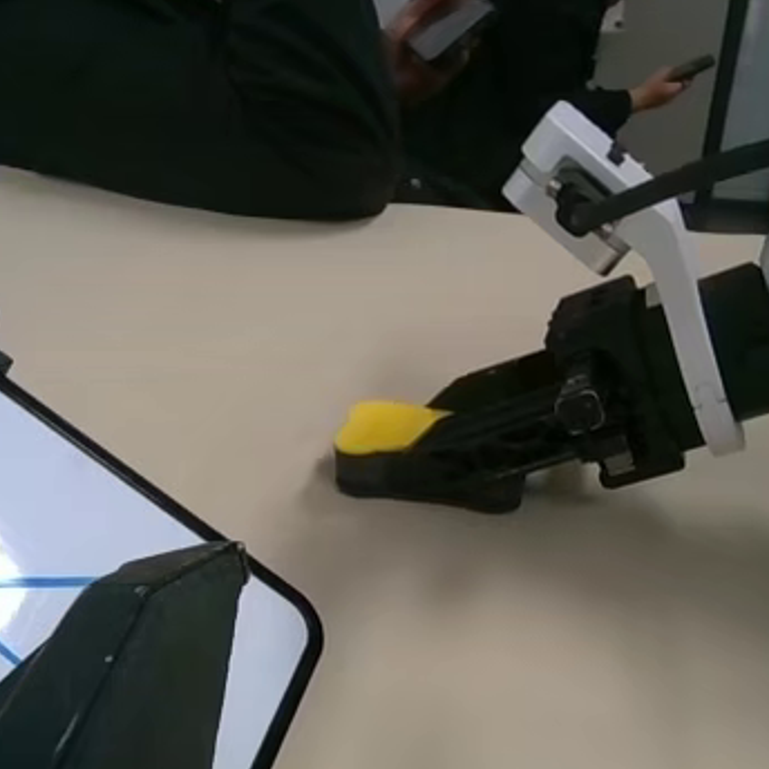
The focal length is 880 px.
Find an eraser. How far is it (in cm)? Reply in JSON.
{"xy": [390, 428], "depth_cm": 34.1}
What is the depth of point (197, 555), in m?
0.092
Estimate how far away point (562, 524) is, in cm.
33.0
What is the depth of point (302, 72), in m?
0.574
